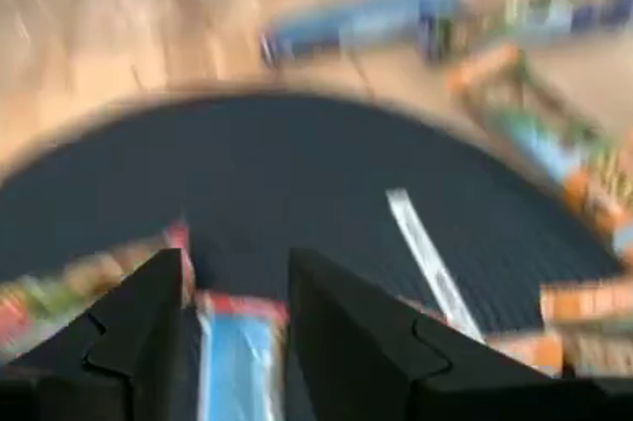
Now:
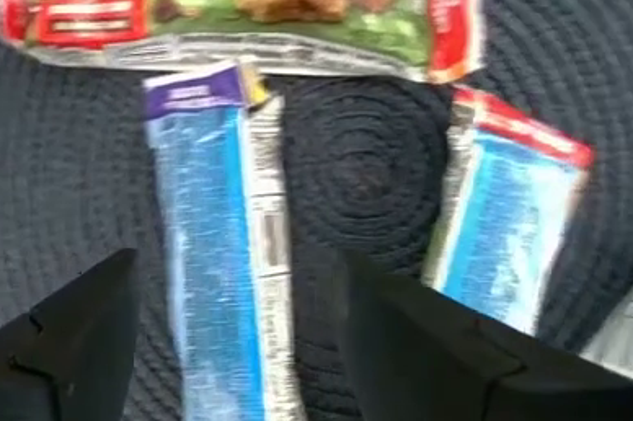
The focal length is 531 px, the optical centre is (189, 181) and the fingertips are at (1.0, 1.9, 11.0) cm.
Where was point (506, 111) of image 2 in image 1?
[223, 299]
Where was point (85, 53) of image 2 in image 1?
out of view
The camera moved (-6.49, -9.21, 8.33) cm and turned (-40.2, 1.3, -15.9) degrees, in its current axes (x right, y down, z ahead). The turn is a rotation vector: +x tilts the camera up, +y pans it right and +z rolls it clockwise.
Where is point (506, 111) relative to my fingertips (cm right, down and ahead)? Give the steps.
Same point in image 1: (223, 299)
Lens distortion: small
Without the rotation = (223, 299) rotated by (40.2, -1.3, 15.9) degrees = (233, -88)
Shift in x = 233 - 506 = -273 px
Pixels from centre = 233 - 189 = 44 px
Depth = (focal length * move right - pixels from centre * move ahead) / shift = (531 * (-6.49) - 44 * 8.33) / (-273) = (-3446.19 - 366.52) / (-273) = -3812.71 / (-273) = 14.0 cm
Right of the camera: about 8.5 cm
Down from the camera: about -1.9 cm
Offset = (right, down, depth) - fingertips = (8.5, -1.9, 14.0) - (1.0, 1.9, 11.0) = (7.5, -3.8, 3.0) cm
Would closing now pinch that exact spot? no
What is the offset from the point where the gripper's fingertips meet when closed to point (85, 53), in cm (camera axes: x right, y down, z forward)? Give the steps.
Same point in image 1: out of view, so can't triangulate
Depth by eye: about 15.0 cm
Right of the camera = (x - centre x) * depth / focal length = (85 - 189) * 15.0 / 531 = -2.9 cm
Down from the camera = (y - centre y) * depth / focal length = (53 - 181) * 15.0 / 531 = -3.6 cm
Offset = (right, down, depth) - fingertips = (-2.9, -3.6, 15.0) - (1.0, 1.9, 11.0) = (-3.9, -5.5, 4.0) cm
Would closing now pinch that exact spot? no
